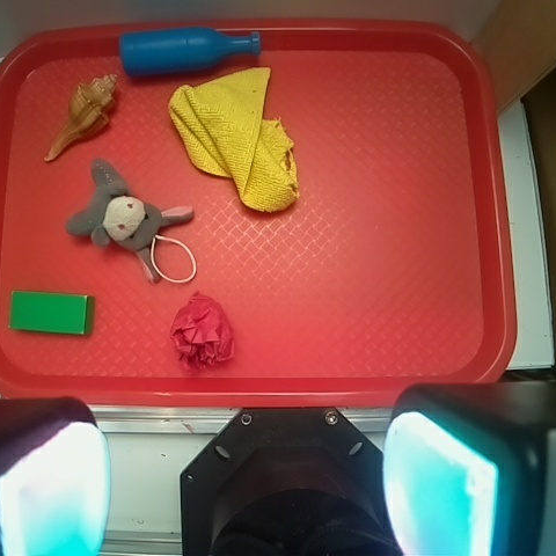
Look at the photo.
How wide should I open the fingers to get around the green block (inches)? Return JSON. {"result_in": 1.2}
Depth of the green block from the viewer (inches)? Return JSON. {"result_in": 11.8}
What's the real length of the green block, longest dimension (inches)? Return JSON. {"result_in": 2.7}
